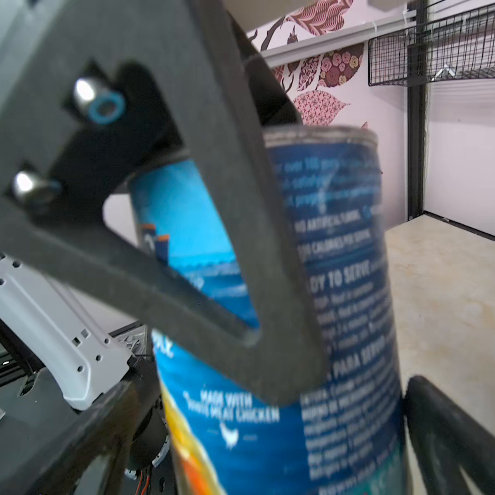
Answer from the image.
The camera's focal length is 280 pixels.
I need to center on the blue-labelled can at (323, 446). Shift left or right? right
